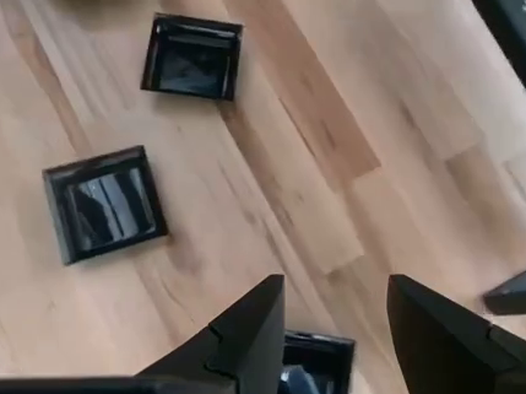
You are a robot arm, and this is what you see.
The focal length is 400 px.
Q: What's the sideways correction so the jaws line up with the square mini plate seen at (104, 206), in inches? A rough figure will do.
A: 5 to the left
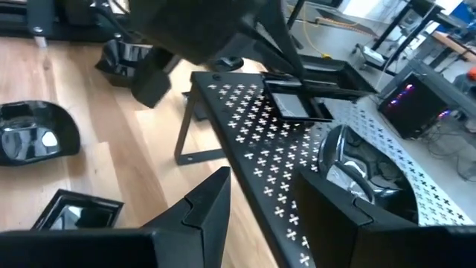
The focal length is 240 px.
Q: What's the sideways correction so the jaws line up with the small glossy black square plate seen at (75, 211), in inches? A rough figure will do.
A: 7 to the left
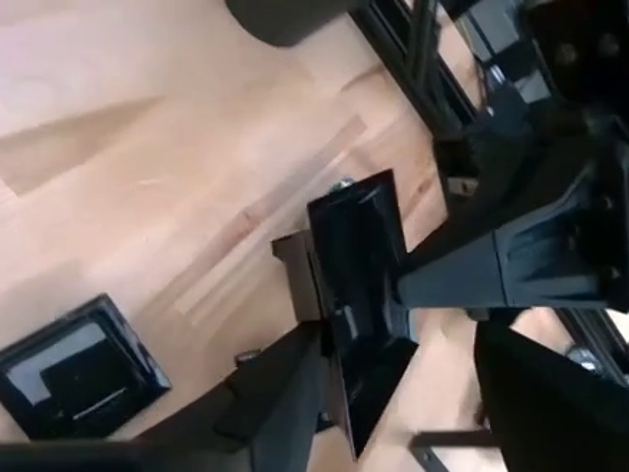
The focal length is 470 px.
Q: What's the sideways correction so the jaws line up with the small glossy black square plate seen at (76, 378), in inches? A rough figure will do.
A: 6 to the left
